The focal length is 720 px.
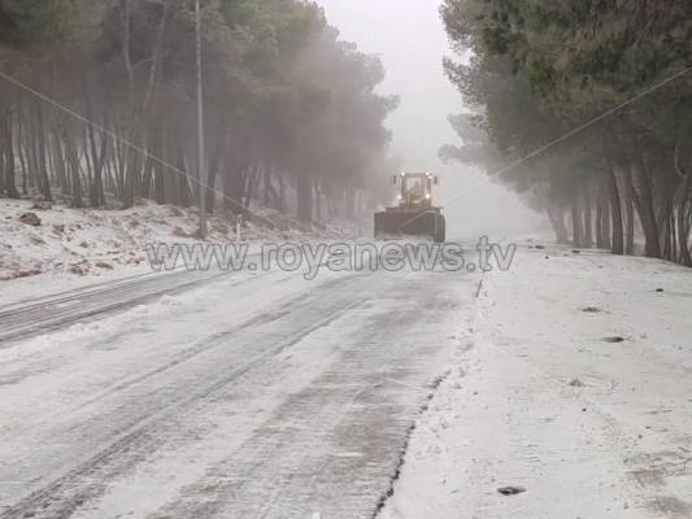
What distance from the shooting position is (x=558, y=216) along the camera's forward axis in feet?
184

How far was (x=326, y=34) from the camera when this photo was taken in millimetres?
46176

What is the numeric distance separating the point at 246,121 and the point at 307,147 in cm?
781

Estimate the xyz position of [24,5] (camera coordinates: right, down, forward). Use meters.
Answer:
(-6.92, -5.46, 15.40)

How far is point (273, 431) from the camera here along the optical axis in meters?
4.64

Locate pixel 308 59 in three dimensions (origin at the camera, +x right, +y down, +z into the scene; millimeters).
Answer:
(-2058, -10916, 39166)

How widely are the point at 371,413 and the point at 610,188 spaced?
25.1 m

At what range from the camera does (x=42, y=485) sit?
147 inches

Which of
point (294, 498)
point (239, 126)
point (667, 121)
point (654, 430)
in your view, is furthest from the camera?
point (239, 126)

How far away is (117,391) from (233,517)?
2.59 meters

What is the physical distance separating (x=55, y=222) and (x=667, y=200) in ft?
67.2

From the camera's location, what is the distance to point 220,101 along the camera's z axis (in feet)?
102

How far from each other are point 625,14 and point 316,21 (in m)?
31.5

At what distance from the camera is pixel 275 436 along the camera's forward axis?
14.9ft

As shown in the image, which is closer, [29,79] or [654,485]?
[654,485]

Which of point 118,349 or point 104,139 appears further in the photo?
point 104,139

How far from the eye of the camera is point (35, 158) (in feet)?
113

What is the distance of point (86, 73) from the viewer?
31.3 m

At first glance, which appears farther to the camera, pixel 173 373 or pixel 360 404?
pixel 173 373

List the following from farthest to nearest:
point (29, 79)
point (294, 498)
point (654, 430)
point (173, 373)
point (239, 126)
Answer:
point (239, 126) > point (29, 79) > point (173, 373) > point (654, 430) > point (294, 498)

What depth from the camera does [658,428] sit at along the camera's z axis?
4520mm

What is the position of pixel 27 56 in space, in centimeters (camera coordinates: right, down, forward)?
(-903, -577, 2033)

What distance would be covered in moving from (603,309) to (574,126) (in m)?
14.4
